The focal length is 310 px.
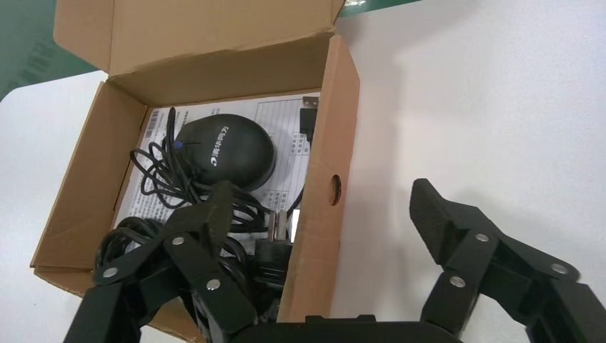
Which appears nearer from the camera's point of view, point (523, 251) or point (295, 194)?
point (523, 251)

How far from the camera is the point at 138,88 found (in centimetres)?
27.3

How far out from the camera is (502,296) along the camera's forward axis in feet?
0.329

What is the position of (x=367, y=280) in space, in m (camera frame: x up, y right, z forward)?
(-0.058, 0.034, 0.171)

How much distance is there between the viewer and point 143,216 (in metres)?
0.262

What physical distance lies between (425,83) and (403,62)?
0.071ft

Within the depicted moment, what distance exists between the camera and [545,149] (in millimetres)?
150

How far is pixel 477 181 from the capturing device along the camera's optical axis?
16.0 centimetres

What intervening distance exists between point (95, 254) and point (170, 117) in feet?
0.463

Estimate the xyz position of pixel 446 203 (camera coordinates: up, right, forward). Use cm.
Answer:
(-1.2, 5.8, 12.6)

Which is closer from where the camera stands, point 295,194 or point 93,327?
point 93,327

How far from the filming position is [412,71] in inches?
7.49

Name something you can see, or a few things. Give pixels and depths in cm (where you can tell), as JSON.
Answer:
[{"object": "mouse", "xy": [229, 150], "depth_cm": 19.5}, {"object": "cable", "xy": [165, 179]}]

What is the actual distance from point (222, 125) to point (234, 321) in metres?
0.153

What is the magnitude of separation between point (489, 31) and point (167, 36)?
21.9cm

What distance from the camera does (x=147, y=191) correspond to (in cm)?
25.6

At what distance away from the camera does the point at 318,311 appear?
0.157 metres

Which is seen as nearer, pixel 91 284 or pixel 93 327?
pixel 93 327
